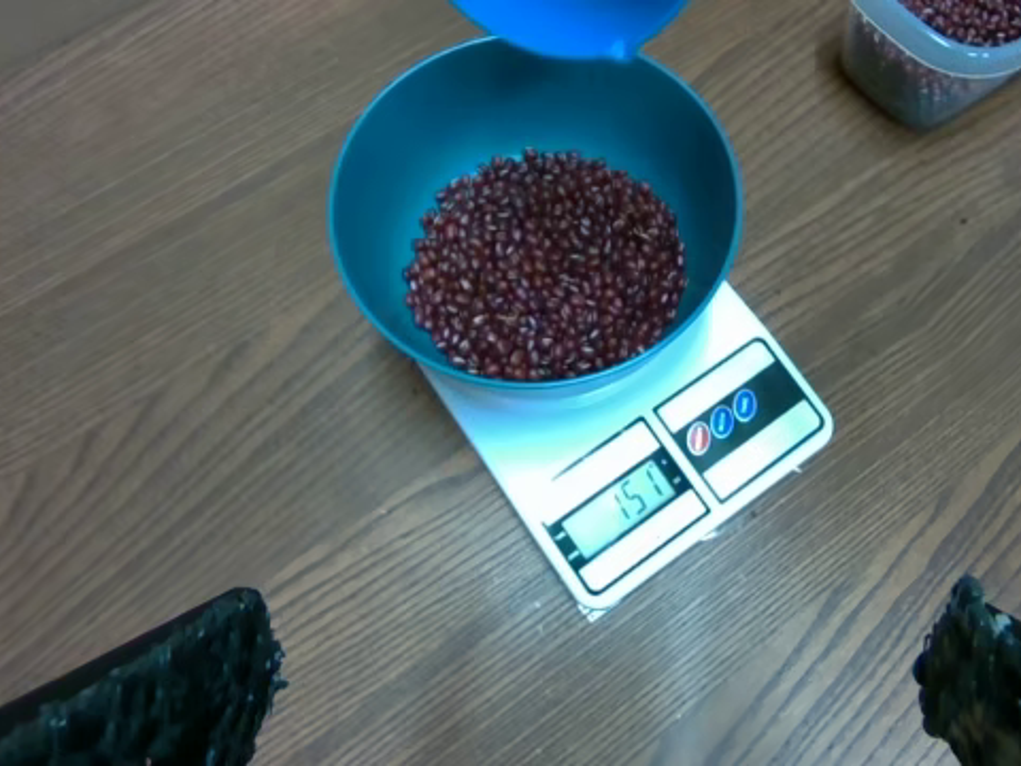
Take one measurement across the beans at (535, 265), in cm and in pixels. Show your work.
Actual size ≈ 12.8 cm
Opposite edges: (415, 254), (686, 281)
Size in pixels = √((686 − 415)² + (281 − 254)²) = 272 px
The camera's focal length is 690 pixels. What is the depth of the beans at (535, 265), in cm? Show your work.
Distance = focal length × actual size ÷ size in pixels = 690 × 12.8 ÷ 272 = 32.5 cm
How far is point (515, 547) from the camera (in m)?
0.331
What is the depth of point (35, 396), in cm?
35.1
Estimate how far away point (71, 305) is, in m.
0.369
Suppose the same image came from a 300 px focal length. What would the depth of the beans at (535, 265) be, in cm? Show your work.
Distance = focal length × actual size ÷ size in pixels = 300 × 12.8 ÷ 272 = 14.1 cm
